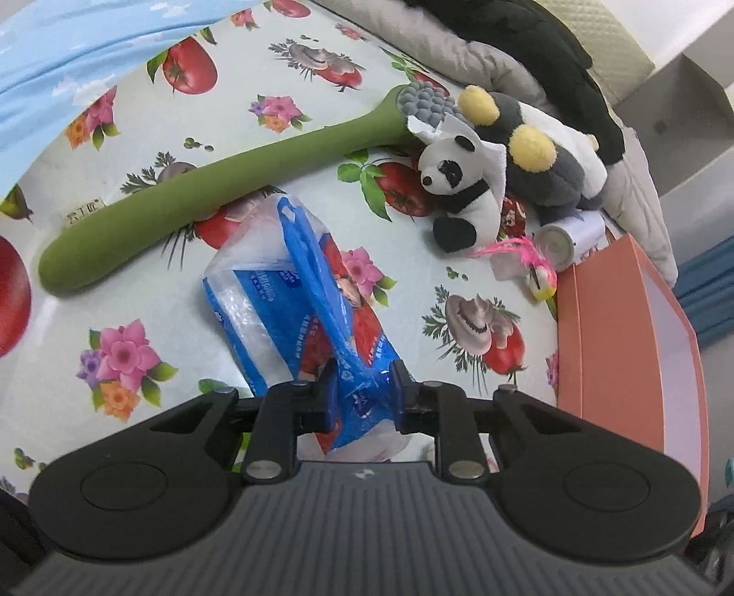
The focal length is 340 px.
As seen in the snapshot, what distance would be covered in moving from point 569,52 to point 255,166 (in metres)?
0.616

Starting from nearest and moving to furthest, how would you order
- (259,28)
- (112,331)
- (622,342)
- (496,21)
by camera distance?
(112,331)
(622,342)
(259,28)
(496,21)

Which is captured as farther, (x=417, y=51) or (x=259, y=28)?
(x=417, y=51)

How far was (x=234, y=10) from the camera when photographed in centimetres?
32.6

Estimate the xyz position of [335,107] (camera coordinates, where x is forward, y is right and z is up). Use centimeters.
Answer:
(33.1, -3.3, 19.3)

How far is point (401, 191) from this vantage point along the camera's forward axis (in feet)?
1.057

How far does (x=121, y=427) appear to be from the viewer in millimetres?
142

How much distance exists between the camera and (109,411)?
14.2cm

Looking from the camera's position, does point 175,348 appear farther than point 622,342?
No

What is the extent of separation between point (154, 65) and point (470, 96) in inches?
13.75

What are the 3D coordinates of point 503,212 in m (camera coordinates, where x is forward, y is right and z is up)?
(0.356, 0.152, 0.086)

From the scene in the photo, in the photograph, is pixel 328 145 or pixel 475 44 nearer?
pixel 328 145

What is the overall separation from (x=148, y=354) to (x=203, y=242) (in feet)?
0.270

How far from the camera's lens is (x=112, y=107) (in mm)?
172

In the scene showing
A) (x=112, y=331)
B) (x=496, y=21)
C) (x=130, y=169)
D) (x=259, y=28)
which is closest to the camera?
(x=112, y=331)

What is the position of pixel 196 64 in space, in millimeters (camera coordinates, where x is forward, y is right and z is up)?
(247, -163, 214)

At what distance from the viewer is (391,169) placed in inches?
12.96

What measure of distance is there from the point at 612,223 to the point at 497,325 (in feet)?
1.899

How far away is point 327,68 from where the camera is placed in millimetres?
357

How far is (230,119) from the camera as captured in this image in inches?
10.27

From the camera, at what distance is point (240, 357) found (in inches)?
6.36

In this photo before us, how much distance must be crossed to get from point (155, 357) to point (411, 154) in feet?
1.036

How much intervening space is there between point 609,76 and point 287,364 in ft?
7.014
